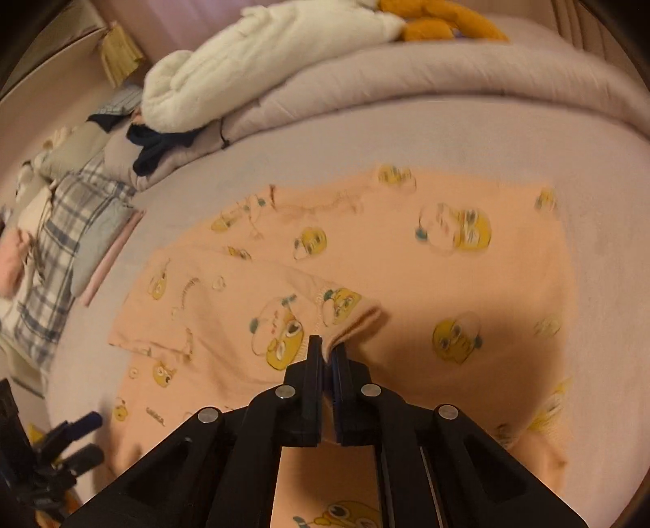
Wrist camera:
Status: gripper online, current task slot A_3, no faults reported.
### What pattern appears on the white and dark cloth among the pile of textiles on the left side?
The cloth has a plaid pattern of crossing lines.

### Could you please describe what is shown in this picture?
A black two-fingered gripper is positioned over a peach-coloured garment spread on a pale, fabric-covered surface, with other folded textiles nearby.

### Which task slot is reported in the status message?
The reported task slot is A_3.

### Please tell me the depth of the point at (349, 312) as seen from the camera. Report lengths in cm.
About 12.0 centimeters

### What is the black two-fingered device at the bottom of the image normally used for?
It is normally used for grasping and holding objects.

